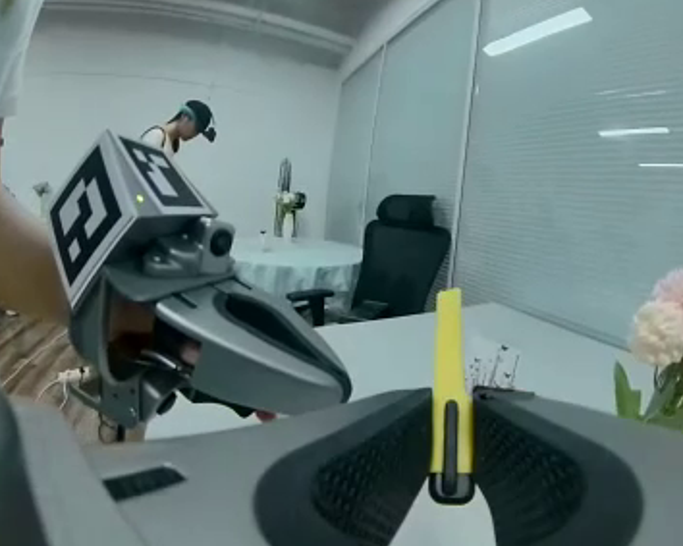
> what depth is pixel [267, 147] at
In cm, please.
Pixel [267, 147] sits about 323.1 cm away.
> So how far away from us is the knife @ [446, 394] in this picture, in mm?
Its depth is about 112 mm.
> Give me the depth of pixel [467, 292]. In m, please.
Its depth is about 1.182 m.
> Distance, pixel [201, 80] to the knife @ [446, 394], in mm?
They're about 3914 mm apart.
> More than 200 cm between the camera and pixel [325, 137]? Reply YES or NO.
YES.
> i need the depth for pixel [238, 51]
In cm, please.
It's about 292.8 cm away.
